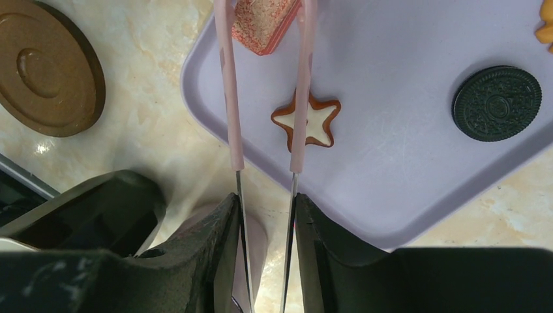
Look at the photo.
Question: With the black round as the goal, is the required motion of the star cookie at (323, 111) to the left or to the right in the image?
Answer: right

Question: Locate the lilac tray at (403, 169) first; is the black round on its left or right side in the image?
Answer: right

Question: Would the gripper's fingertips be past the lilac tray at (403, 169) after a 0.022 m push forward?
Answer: no

